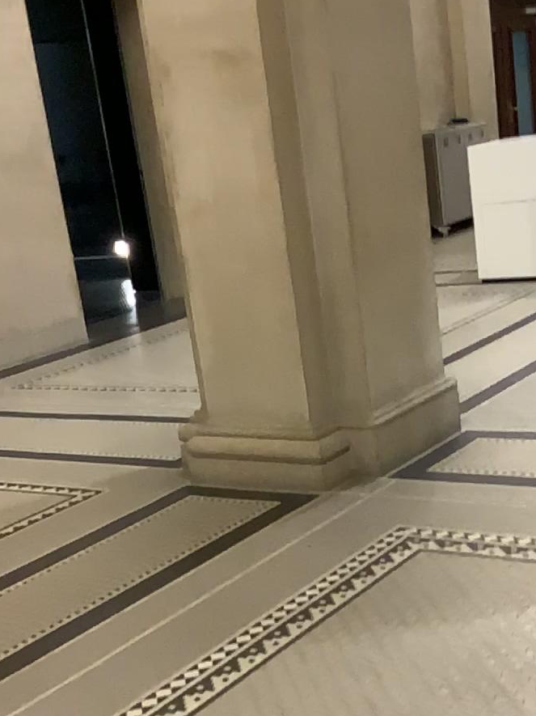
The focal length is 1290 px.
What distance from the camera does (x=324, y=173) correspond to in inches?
199

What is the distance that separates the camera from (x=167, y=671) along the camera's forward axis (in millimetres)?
3624

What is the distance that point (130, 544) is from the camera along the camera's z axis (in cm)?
477

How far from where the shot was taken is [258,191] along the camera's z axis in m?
5.09

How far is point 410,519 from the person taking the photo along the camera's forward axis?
4.61 meters

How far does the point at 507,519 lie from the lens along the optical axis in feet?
14.7
